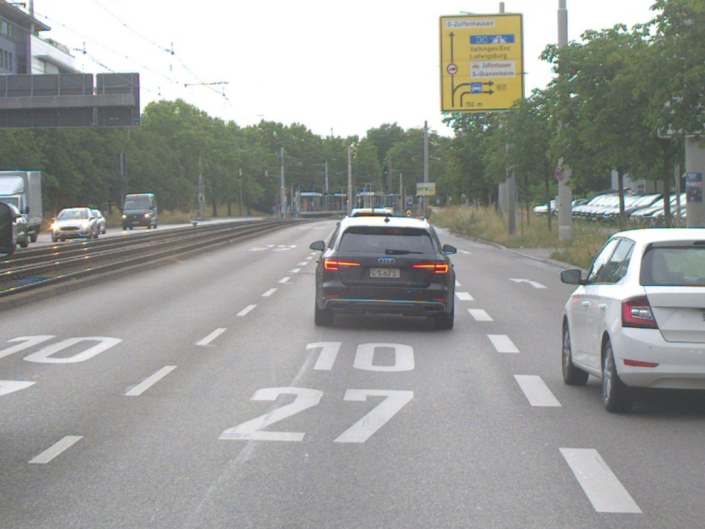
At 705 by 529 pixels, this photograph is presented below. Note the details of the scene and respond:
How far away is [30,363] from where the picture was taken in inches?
805

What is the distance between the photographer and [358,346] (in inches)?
931

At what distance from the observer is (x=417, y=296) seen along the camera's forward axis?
85.8ft

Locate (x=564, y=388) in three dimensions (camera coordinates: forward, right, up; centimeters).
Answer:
(1907, 188, -109)

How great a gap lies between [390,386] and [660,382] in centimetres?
369

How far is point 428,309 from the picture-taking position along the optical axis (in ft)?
85.6

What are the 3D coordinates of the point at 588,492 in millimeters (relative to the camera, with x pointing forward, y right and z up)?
(12397, 1356, -1307)

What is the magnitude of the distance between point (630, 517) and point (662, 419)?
481 centimetres

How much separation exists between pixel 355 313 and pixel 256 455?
12.8 meters

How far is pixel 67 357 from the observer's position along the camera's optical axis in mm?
21387

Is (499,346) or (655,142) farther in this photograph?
(655,142)

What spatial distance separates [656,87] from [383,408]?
99.0 ft

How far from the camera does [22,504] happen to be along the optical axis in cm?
1133

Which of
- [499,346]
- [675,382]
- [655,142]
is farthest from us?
[655,142]

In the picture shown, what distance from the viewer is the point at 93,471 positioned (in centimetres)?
1284

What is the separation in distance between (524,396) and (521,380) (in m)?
1.43

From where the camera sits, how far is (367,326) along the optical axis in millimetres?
27253

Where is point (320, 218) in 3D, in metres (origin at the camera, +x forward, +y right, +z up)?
(26.19, -0.39, 0.56)

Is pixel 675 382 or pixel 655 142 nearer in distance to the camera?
pixel 675 382

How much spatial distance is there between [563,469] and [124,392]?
18.2ft

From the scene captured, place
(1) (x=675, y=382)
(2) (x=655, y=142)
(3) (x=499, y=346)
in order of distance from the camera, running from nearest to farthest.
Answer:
(1) (x=675, y=382), (3) (x=499, y=346), (2) (x=655, y=142)

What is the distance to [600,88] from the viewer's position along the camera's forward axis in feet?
156
